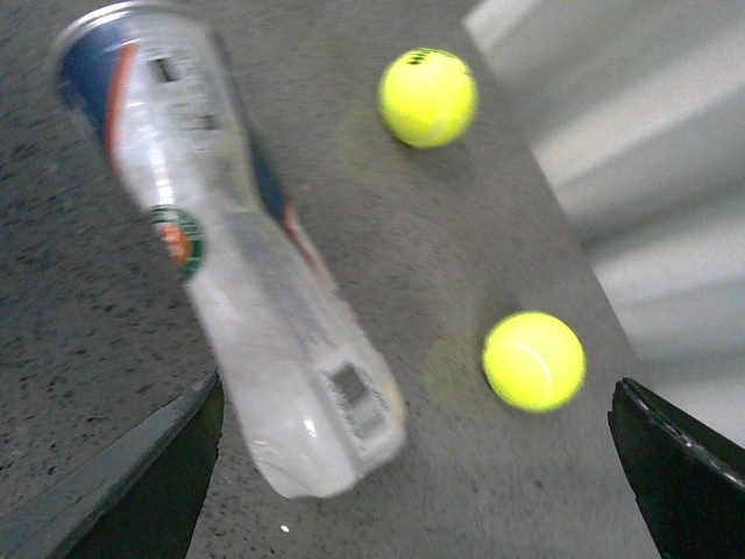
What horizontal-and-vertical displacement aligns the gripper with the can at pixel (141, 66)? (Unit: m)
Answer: Left by 0.095m, then up by 0.054m
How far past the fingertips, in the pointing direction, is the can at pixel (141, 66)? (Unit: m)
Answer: 0.113m
